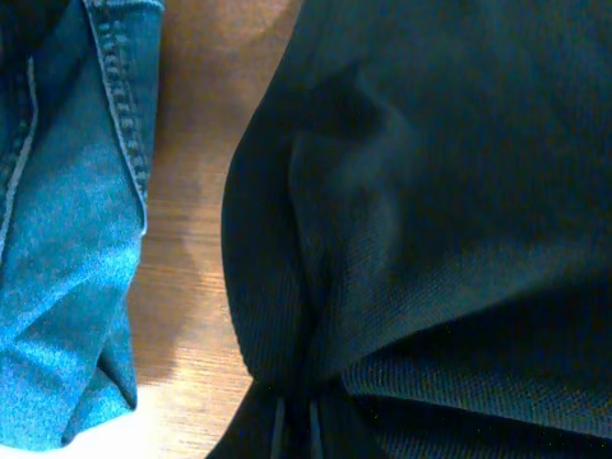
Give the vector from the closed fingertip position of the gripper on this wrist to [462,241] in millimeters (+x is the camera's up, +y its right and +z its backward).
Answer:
(29, 67, -77)

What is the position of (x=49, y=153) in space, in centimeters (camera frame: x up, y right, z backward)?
(3.5, -11.8, -18.8)

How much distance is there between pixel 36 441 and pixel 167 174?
0.450 feet

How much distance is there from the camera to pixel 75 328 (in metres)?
0.179

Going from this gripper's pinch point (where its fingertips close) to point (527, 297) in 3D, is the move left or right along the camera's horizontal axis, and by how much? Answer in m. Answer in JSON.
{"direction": "right", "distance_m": 0.093}

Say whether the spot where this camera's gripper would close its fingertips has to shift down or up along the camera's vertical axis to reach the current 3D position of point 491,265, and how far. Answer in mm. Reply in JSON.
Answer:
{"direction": "up", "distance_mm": 19}

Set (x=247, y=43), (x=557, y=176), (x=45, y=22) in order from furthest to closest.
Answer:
(x=247, y=43) → (x=557, y=176) → (x=45, y=22)

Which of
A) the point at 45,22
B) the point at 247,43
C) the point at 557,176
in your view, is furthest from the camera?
the point at 247,43

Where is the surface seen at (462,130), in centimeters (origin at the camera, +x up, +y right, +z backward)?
(4.7, 7.5, -19.9)

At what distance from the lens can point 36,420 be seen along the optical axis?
0.172 m

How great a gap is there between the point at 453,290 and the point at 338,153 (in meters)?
0.077

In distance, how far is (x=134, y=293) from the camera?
0.225 meters

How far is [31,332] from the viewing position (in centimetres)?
17.0

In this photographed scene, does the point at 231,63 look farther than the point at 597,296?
Yes

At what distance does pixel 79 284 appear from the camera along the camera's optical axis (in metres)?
0.181

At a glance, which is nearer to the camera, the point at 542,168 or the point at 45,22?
the point at 45,22

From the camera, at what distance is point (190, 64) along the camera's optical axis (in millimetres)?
225

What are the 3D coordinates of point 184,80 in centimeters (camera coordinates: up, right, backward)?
(8.1, -6.7, -22.5)

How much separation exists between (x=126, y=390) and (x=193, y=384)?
0.112ft

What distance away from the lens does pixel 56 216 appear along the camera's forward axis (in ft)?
0.595

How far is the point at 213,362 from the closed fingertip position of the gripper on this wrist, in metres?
0.144

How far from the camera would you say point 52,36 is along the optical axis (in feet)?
0.651

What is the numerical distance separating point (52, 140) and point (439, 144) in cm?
18.1

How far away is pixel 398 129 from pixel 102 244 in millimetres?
148

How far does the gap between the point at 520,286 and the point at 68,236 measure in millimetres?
195

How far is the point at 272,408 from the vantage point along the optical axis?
0.068 meters

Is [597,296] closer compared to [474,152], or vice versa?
[597,296]
